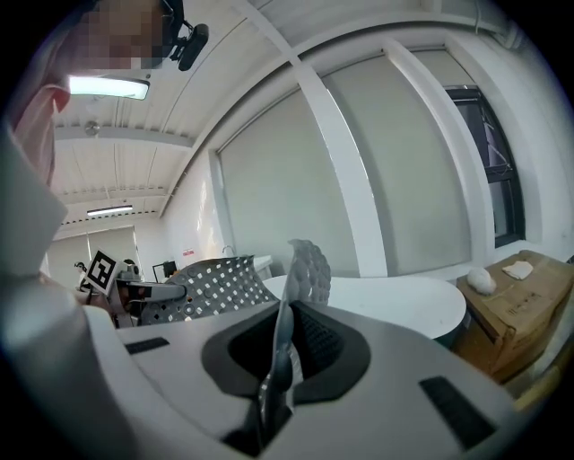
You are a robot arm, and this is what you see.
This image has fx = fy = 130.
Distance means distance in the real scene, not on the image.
Q1. Between the point at [381, 294] and the point at [211, 215], what's the distance? Roughly is fine.
A1. Roughly 7 ft

Q2. In this image, which is closer: the point at [254, 234] or the point at [323, 248]?
A2. The point at [323, 248]

Q3. Tell me the distance from the viewpoint to the point at [336, 288]. Roughly is fine.
A3. Roughly 3 ft

Q4. 14 ft — is the point at [211, 215] closer than that to the camera? (Y/N)
A4. Y

Q5. Pick the farther one: the point at [381, 294] or the point at [174, 159].
A5. The point at [174, 159]

